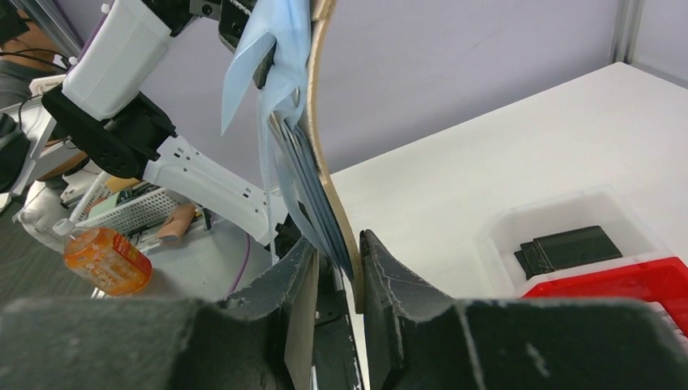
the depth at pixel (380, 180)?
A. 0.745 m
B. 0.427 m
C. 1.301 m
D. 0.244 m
A
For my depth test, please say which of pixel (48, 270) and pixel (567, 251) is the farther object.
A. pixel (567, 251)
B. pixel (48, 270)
B
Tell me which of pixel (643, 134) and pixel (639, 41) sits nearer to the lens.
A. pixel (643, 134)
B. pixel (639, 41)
A
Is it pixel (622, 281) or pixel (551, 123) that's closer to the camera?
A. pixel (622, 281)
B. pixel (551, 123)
A
